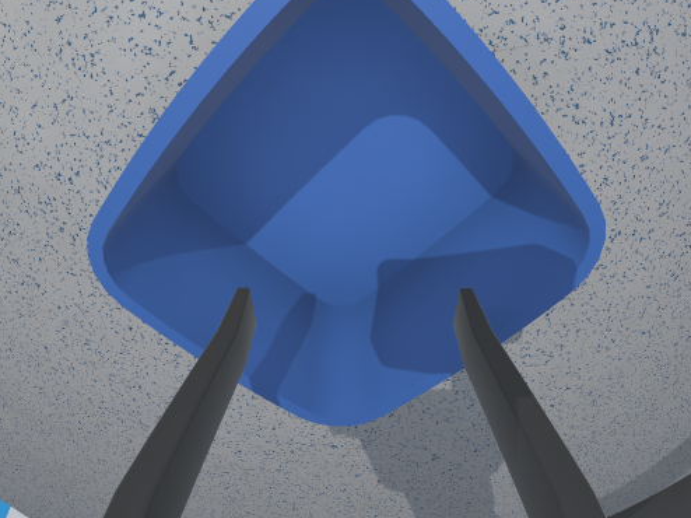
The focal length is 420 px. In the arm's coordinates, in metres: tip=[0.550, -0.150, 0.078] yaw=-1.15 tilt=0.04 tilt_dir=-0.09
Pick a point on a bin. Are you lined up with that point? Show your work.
Bin: pixel (347, 193)
Spot straight below the gripper: (352, 217)
Gap right in the picture ≈ -0.002 m
Gap up in the picture ≈ 0.011 m
Picture right, in the arm's axes = (cos(yaw), sin(yaw)) = (cos(-1.15), sin(-1.15)) = (0.408, -0.913)
Picture up, in the arm's axes = (-sin(yaw), cos(yaw)) = (0.913, 0.408)
Move = gap right × picture right + gap up × picture up = -0.002 × (0.408, -0.913) + 0.011 × (0.913, 0.408) = (0.009, 0.006) m
New position = tip + move = (0.550, -0.150) + (0.009, 0.006) = (0.559, -0.144) m
Distance to move = √(0.009² + 0.006²) = 0.011 m
Lined up (within 0.02 m)? 0.011 < 0.02, so yes
